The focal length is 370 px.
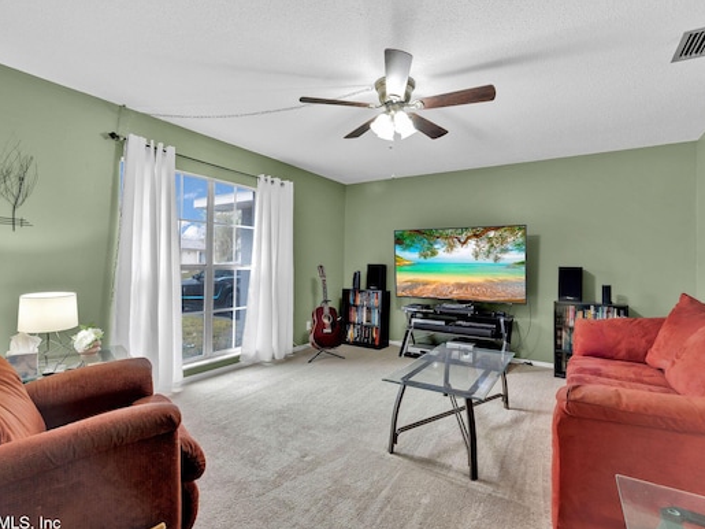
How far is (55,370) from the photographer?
2.25 meters

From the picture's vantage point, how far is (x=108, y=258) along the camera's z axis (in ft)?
9.56

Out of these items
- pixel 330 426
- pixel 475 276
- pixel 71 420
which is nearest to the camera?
pixel 71 420

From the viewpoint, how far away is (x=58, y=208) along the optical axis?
8.57ft

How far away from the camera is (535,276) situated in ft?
14.3

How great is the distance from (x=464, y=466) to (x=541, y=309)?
2.77 m

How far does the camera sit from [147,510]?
1.22 metres

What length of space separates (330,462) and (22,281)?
7.69 feet

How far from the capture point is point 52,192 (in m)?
2.57

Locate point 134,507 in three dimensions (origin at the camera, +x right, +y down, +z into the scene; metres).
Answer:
(-0.70, 0.78, 1.19)

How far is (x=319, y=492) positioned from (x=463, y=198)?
387 centimetres

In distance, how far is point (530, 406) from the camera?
3.01 m

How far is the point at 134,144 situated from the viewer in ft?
9.77

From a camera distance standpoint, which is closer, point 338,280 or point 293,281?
point 293,281

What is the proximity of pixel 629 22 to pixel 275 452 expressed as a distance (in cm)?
302

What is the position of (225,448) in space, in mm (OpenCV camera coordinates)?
(-795, 1145, 2308)

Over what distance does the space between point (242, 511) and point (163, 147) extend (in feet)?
9.54

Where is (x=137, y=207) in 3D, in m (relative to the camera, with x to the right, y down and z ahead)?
(-1.79, -0.48, 3.03)

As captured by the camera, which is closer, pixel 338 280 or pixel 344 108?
pixel 344 108

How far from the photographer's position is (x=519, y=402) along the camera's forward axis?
10.2 feet

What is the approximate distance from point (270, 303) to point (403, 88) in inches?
113

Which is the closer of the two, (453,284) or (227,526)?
(227,526)

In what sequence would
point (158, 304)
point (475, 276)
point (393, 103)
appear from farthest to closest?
point (475, 276) → point (158, 304) → point (393, 103)
